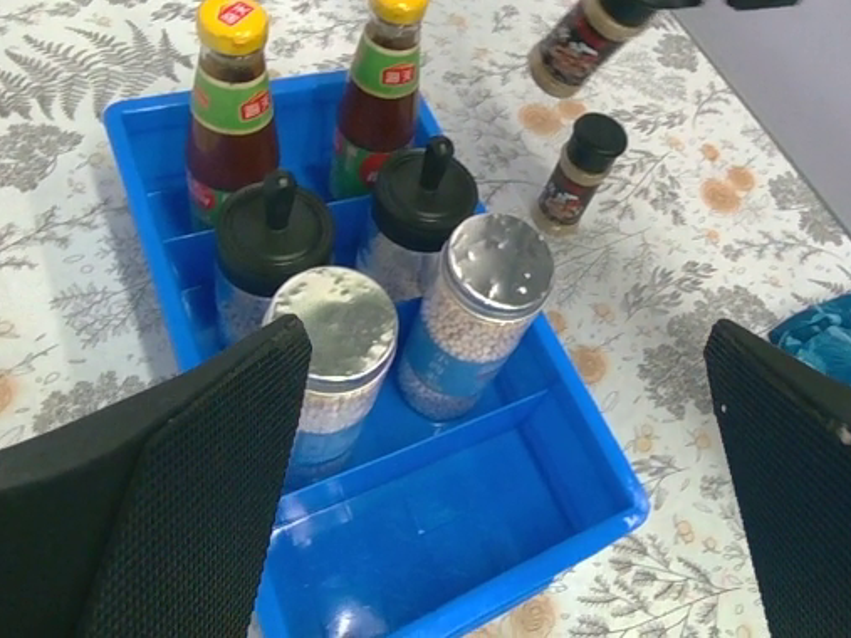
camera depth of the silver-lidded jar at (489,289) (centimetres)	34.8
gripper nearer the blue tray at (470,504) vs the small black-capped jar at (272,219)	small black-capped jar
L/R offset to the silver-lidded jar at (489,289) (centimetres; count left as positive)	1.3
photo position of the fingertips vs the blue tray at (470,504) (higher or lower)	higher
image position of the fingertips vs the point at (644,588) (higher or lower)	higher
